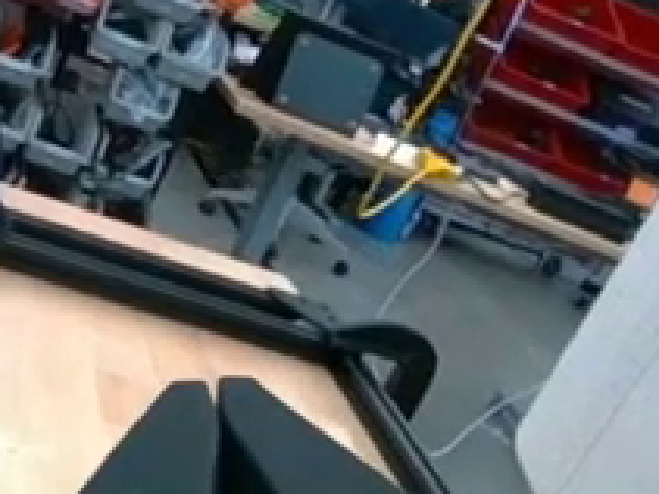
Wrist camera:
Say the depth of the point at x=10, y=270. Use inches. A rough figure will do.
26 inches
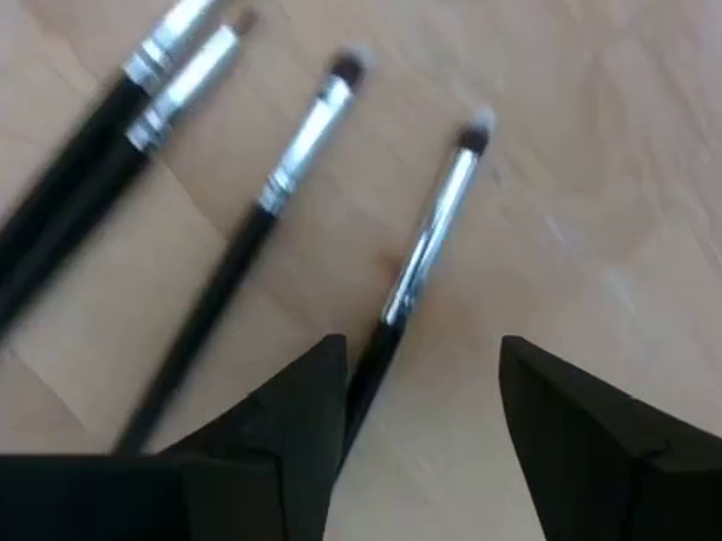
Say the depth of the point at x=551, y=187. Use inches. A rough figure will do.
4 inches
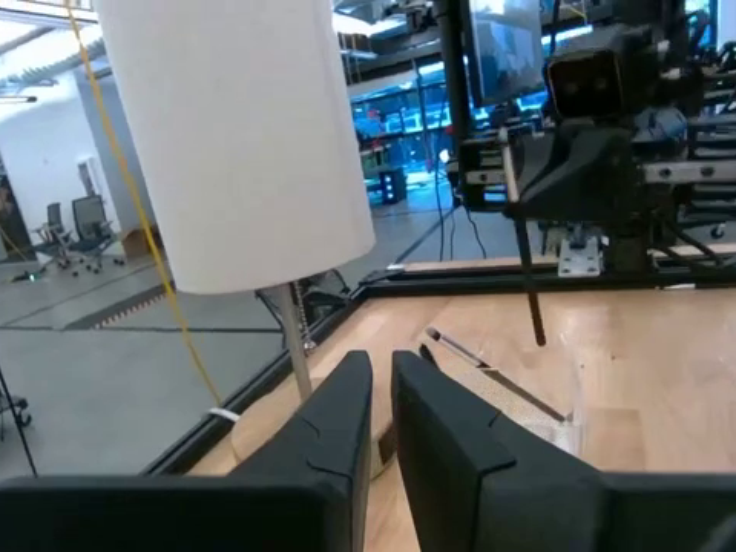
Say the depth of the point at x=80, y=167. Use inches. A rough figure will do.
209 inches
